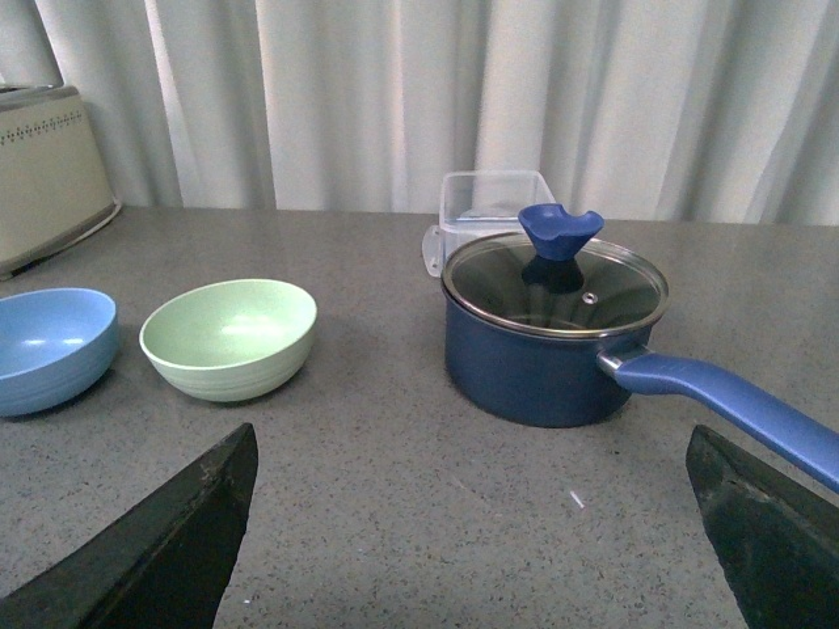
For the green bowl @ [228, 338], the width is 5.0 inches.
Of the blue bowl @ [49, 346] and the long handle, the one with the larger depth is the blue bowl.
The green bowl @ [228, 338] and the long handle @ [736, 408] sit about 15.2 inches from each other.
